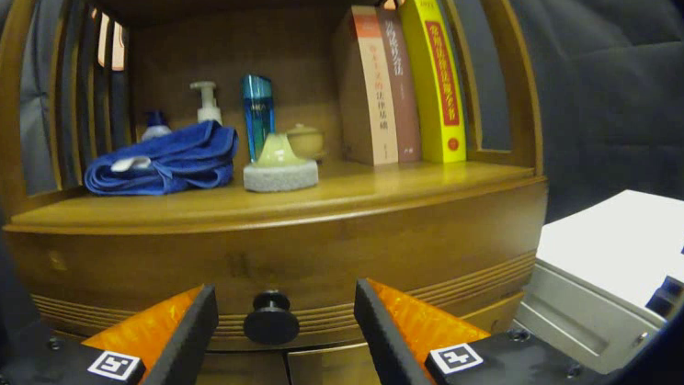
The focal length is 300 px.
1. Which is the more faraway one, the drawer at [270, 268] or the countertop at [417, 186]?
The countertop
2. Can you measure the drawer at [270, 268] to the countertop at [417, 186]? A rough figure will do.
Approx. 16 cm
3. Which of the spot at [339, 50] and the spot at [51, 302] is at the greater distance from the camera?
The spot at [339, 50]
4. is the spot at [370, 109] behind the spot at [265, 164] depth-wise
Yes
5. The spot at [458, 291] is how far from the camera? A rough figure will do.
Approx. 29 cm
